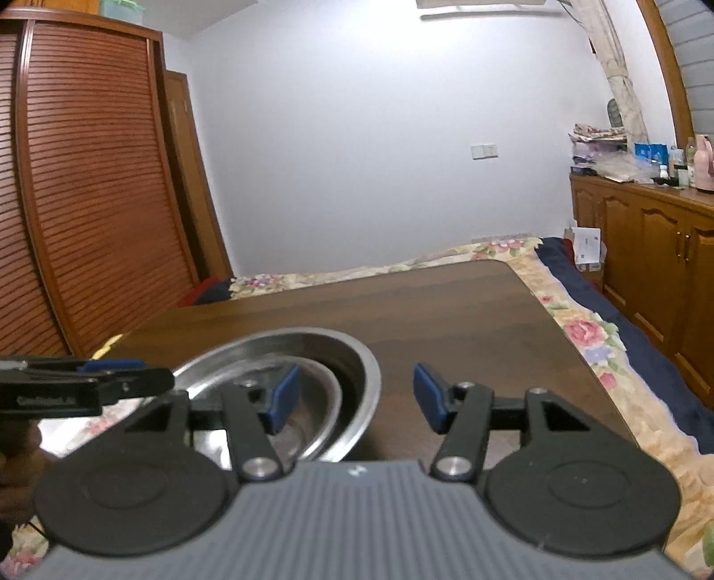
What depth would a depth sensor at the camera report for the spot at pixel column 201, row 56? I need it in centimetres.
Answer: Approx. 183 centimeters
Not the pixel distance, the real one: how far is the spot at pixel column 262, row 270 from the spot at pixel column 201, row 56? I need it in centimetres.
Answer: Approx. 181 centimeters
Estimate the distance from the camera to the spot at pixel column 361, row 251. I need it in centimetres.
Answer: Approx. 222 centimeters
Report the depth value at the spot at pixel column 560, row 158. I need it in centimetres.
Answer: Approx. 172 centimeters
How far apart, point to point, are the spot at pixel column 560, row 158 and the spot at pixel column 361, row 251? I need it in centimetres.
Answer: Approx. 151 centimeters
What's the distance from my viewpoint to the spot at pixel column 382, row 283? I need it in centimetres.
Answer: Approx. 47 centimeters
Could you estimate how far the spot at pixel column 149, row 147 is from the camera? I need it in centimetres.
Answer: Approx. 107 centimeters
